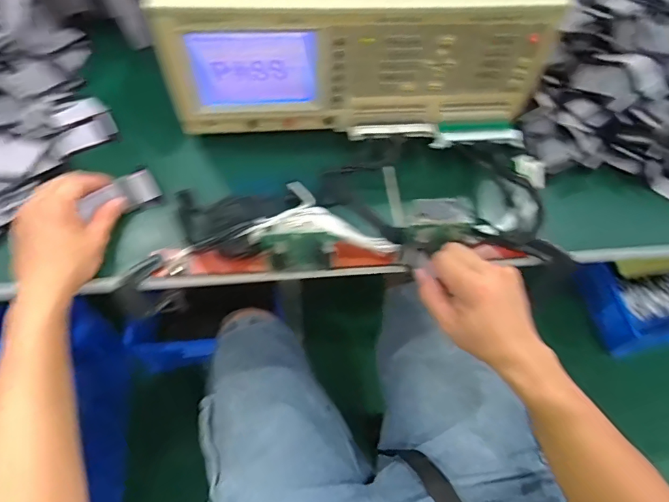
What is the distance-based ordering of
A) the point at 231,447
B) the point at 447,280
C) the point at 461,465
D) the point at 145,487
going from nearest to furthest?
the point at 447,280
the point at 461,465
the point at 231,447
the point at 145,487

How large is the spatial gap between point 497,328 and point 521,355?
32 millimetres

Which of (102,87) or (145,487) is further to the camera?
(145,487)

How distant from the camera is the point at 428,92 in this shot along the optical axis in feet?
1.842

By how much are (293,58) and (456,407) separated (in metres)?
0.446

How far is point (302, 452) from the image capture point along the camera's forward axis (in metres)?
0.558

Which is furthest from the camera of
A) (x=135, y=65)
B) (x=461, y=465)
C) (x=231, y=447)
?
(x=135, y=65)

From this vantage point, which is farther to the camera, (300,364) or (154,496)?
(154,496)

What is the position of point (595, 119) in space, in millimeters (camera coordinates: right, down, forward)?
(322, -162, 556)

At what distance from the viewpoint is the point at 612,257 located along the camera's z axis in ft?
1.709

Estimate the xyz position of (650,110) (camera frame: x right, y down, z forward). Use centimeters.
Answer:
(37.5, -16.7, 53.3)

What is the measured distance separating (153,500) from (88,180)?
0.879 meters

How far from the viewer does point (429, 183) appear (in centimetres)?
62.3

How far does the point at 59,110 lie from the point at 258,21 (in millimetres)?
296

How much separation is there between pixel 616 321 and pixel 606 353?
5.15 inches

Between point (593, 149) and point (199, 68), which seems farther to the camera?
point (593, 149)

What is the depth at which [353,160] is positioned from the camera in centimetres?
57.5

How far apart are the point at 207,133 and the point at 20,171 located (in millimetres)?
203

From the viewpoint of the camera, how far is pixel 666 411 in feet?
4.311

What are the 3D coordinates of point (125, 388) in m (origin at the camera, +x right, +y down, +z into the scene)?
(-0.454, 0.300, 1.030)

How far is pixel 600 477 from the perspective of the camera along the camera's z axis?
401 mm

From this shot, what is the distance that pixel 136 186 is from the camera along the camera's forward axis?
51.9cm

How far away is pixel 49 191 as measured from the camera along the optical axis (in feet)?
1.514
